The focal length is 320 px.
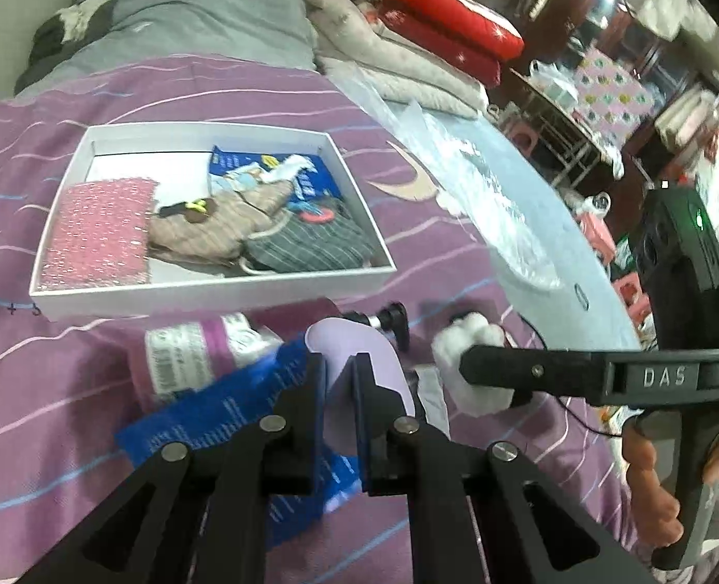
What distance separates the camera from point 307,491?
0.216ft

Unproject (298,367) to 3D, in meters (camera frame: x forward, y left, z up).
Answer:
(0.164, 0.032, -0.040)

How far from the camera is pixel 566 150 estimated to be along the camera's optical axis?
166.9cm

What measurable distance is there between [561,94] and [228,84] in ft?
7.17

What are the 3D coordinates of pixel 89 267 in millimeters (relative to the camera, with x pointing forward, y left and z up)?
(145, 166, 14)

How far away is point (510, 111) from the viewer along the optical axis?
195.7 centimetres

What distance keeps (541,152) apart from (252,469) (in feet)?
8.27

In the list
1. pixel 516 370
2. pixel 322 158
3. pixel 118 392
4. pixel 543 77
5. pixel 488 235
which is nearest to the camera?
pixel 516 370

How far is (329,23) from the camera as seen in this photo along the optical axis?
0.61m

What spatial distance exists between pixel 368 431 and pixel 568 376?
3.29 inches

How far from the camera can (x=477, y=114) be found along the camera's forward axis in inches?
37.16

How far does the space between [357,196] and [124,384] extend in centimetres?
24.1

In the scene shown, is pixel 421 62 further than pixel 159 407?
Yes

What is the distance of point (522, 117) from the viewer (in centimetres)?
181.5

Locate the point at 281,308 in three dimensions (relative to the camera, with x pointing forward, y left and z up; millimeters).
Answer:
(193, 48, -10)

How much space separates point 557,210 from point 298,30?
0.89 metres

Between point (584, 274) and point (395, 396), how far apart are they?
875 millimetres

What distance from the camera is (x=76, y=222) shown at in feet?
0.49

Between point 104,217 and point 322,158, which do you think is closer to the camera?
point 104,217

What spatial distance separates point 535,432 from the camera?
24.4 cm

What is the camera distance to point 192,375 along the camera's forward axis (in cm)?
14.7

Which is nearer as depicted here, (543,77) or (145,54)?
(145,54)

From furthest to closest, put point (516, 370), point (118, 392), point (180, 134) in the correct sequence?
1. point (180, 134)
2. point (118, 392)
3. point (516, 370)
